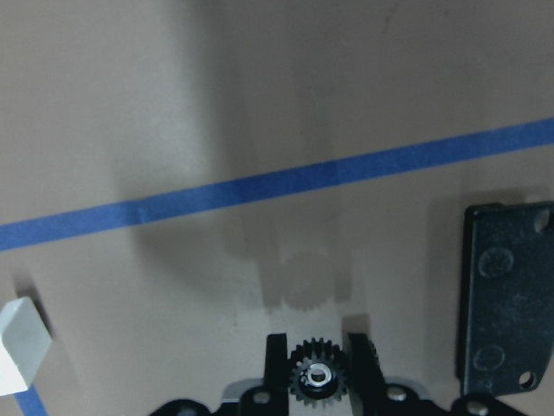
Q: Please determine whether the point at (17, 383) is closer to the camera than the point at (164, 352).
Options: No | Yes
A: Yes
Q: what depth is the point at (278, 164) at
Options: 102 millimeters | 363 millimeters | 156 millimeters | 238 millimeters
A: 156 millimeters
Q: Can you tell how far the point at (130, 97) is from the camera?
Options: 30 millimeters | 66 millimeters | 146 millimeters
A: 146 millimeters
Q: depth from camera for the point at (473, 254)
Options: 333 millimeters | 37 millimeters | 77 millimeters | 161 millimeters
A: 161 millimeters
